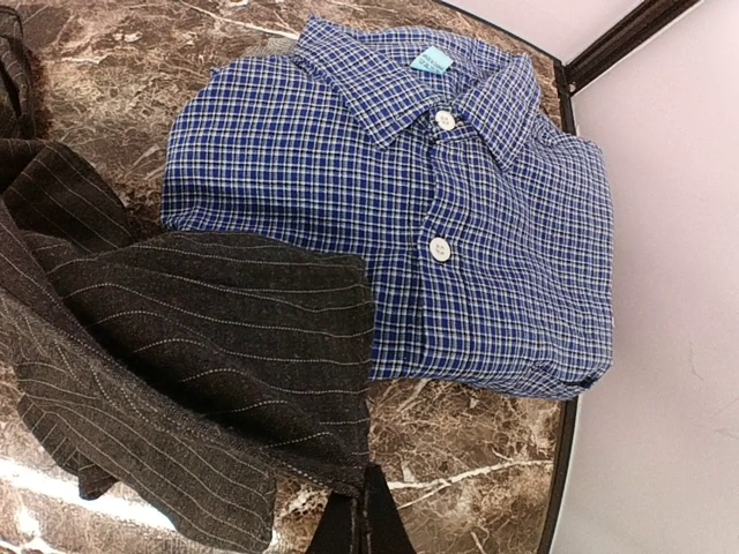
| the surface at (463, 247) behind the surface at (449, 345) (depth) | 3.3 centimeters |
| Euclidean distance the surface at (365, 509) to the surface at (463, 247) | 16.0 centimeters |
| depth diff the surface at (586, 193) - the surface at (168, 194) | 4.5 centimeters |
| the surface at (79, 517) observed depth | 19.2 centimeters |
| camera depth of the surface at (506, 161) | 21.7 centimeters |
| the surface at (365, 509) depth estimate | 7.2 centimeters |
| distance from the surface at (586, 193) to the surface at (506, 161) | 7.4 centimeters |
